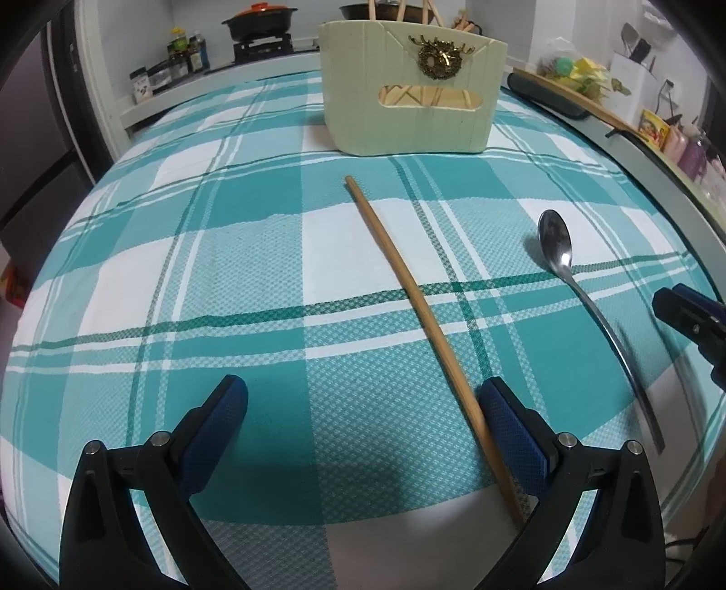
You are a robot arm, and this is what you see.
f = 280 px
distant one of the spot at (x=420, y=456), the spot at (x=362, y=67) - the spot at (x=362, y=67)
distant one of the spot at (x=335, y=491), the spot at (x=573, y=326) - the spot at (x=573, y=326)
distant one of the spot at (x=158, y=281), the spot at (x=197, y=438) - the spot at (x=158, y=281)
the spot at (x=352, y=532) depth estimate - 7.7cm
Distance (the spot at (x=573, y=326), the spot at (x=352, y=532)) - 14.9cm
